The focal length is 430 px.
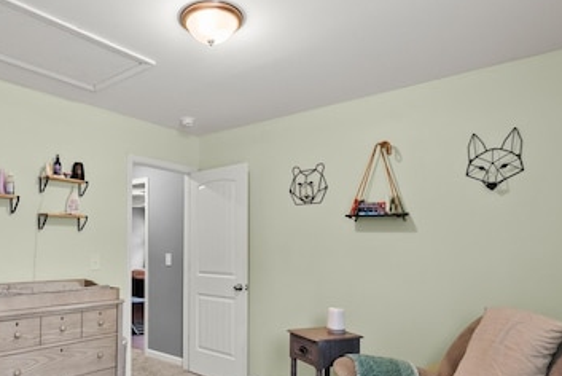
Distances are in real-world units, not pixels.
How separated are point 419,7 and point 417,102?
1042 millimetres

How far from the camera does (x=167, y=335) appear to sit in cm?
439

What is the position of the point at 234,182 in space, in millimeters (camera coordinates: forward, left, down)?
(3902, 445, -36)

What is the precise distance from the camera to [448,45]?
103 inches

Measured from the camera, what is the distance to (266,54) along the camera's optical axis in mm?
2605

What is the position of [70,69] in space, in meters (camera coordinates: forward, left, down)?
(2.62, 1.34, -0.74)

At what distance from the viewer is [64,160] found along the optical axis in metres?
3.07

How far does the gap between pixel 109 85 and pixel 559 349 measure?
292 cm

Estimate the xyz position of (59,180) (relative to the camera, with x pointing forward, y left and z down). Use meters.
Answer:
(2.99, 1.66, -0.06)

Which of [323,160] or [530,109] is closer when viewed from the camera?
[530,109]

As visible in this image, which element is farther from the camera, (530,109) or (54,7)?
(530,109)

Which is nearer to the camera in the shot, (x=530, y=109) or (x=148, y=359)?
(x=530, y=109)

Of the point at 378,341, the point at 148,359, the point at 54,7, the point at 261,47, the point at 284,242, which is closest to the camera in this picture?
the point at 54,7

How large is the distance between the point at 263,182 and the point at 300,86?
1004 millimetres

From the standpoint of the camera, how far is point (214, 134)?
4239mm

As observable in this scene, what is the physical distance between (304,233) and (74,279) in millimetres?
1872

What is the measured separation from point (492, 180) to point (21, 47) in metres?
2.86

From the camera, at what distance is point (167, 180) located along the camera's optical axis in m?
4.63

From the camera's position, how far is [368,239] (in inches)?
128

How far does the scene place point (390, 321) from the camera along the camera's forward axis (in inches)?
121

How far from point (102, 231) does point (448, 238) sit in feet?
8.30

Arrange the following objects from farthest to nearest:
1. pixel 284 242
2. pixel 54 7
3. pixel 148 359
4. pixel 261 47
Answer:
1. pixel 148 359
2. pixel 284 242
3. pixel 261 47
4. pixel 54 7

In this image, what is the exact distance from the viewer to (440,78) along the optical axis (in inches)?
122
